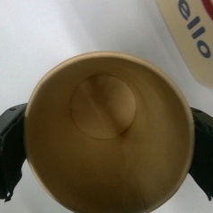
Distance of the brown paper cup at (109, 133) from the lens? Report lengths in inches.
The brown paper cup at (109, 133) sits 6.7 inches from the camera.

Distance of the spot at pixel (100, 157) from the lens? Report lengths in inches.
The spot at pixel (100, 157) sits 5.4 inches from the camera.

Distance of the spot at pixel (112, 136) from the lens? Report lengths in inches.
The spot at pixel (112, 136) sits 6.7 inches from the camera.

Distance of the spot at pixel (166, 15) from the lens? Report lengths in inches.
The spot at pixel (166, 15) sits 7.2 inches from the camera.

